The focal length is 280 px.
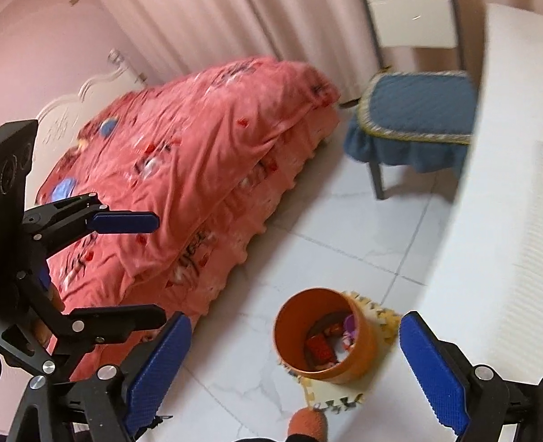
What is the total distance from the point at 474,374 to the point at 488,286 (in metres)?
0.171

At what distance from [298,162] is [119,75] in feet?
7.716

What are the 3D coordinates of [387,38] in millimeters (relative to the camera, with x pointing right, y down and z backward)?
(432, -727, -847)

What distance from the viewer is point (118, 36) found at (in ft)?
6.805

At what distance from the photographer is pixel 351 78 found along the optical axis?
56.01 inches

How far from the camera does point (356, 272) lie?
0.990 m

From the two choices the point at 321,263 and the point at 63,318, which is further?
the point at 321,263

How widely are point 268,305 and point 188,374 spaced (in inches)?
19.09

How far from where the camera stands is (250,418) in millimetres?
828

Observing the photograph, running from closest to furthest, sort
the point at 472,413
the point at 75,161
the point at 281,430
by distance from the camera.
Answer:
the point at 472,413, the point at 281,430, the point at 75,161

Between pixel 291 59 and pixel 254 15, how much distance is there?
362mm

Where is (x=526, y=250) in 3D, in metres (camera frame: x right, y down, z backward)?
(0.233, 0.023, -0.173)

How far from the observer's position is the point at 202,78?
1415 millimetres

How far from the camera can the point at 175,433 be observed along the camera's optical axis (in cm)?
89.0

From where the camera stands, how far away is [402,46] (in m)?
0.842

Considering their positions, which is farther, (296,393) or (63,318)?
(296,393)

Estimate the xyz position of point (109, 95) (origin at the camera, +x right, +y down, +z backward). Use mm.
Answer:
(-1674, -1309, -2292)

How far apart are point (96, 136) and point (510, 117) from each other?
2.616 m

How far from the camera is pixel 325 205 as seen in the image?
123.8 cm

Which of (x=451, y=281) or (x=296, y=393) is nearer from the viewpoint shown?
(x=451, y=281)

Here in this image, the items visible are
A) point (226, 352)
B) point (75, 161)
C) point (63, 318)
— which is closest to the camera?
point (63, 318)

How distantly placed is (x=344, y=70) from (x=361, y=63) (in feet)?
0.425

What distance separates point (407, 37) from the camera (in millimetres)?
795
